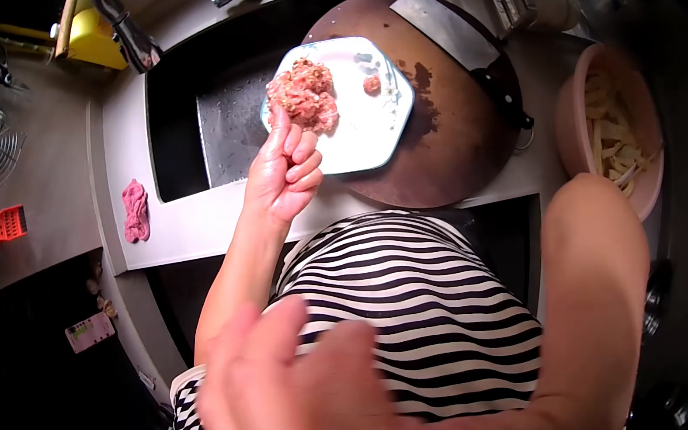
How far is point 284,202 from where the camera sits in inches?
10.50

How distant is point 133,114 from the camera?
441 mm

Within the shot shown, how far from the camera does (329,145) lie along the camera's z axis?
1.233 ft

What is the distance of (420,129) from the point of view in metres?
0.374

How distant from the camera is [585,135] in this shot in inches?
10.21

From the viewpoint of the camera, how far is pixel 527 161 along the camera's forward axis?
1.273 ft

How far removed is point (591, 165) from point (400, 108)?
12.01 inches

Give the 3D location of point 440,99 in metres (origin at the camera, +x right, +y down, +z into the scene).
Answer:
(0.146, -0.174, 0.361)

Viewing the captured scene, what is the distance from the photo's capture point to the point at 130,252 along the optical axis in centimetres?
49.8

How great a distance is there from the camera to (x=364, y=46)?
330mm

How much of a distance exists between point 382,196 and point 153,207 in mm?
472

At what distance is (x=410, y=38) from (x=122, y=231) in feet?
2.361

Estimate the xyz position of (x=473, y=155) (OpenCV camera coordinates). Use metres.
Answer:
(0.197, -0.092, 0.370)

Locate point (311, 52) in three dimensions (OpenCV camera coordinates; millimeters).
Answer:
(-47, -236, 338)

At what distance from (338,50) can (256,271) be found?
318 mm

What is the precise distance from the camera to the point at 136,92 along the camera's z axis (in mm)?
432
